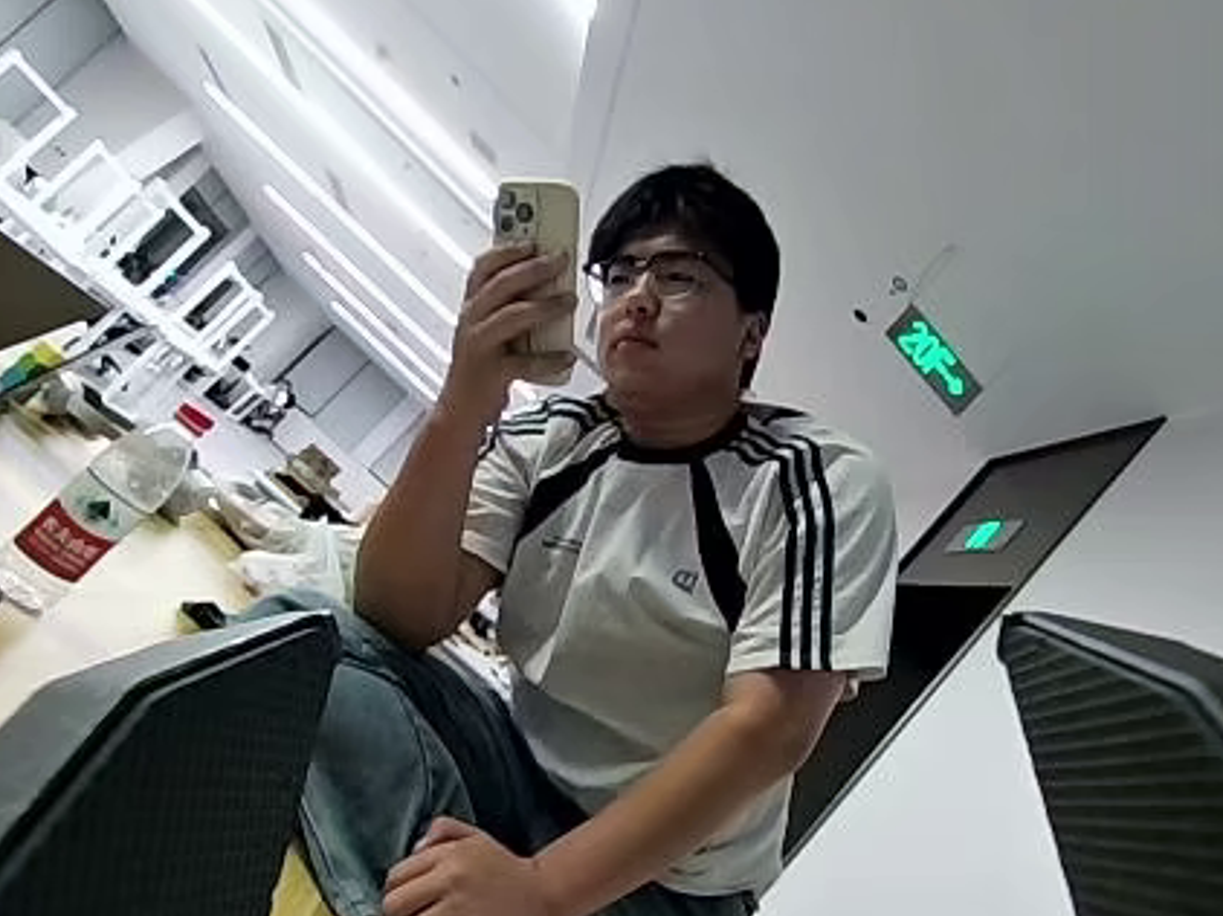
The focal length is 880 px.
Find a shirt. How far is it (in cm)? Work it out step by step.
Pixel: (665, 572)
Opposite edges: (501, 639), (874, 460)
Size in the image = sqrt((874 - 501)^2 + (639 - 460)^2) = 414 px
Actual size: about 45.3 cm
Distance = focal length * actual size / size in the image = 880 * 45.3 / 414 = 96.3 cm
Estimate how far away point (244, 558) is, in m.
1.439
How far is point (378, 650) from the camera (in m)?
0.856
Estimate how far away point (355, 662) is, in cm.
81.9
